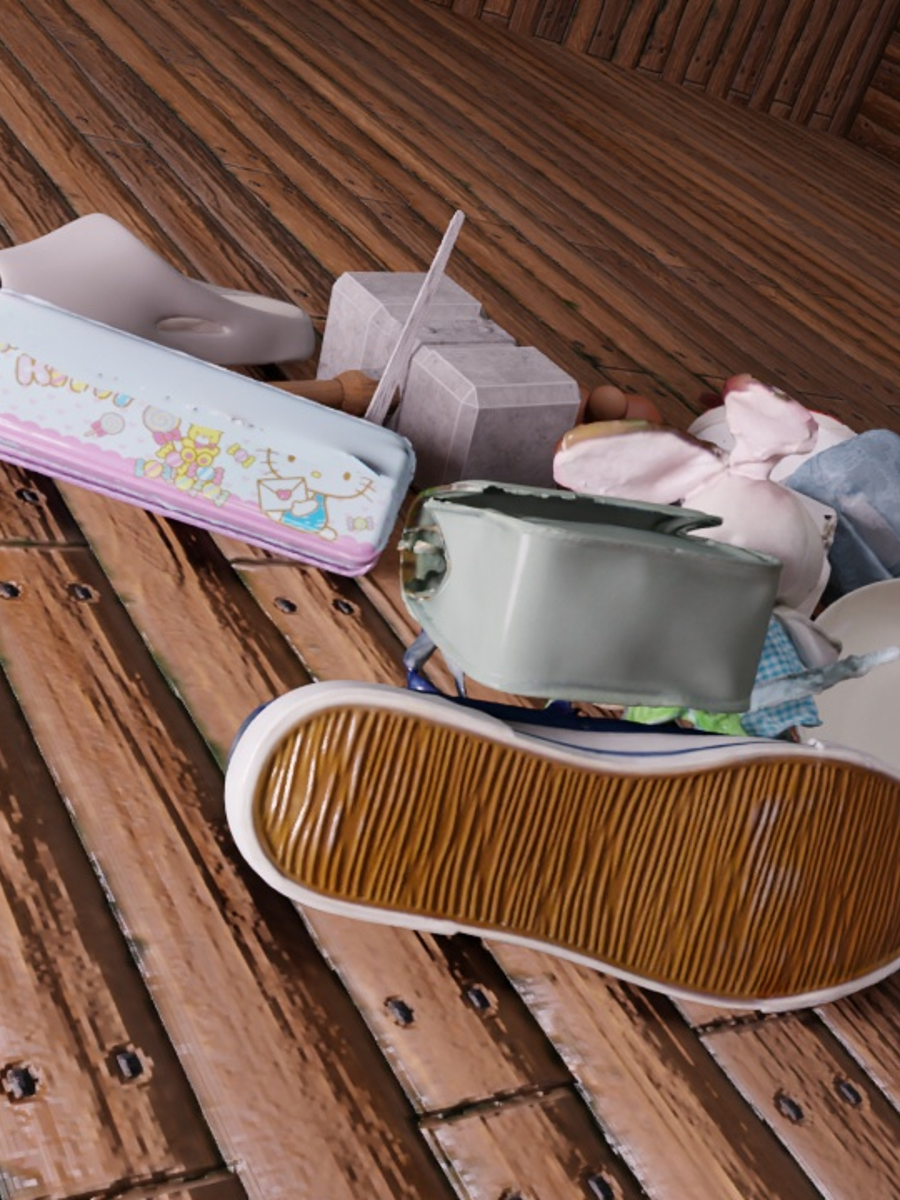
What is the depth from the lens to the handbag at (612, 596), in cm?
58.5
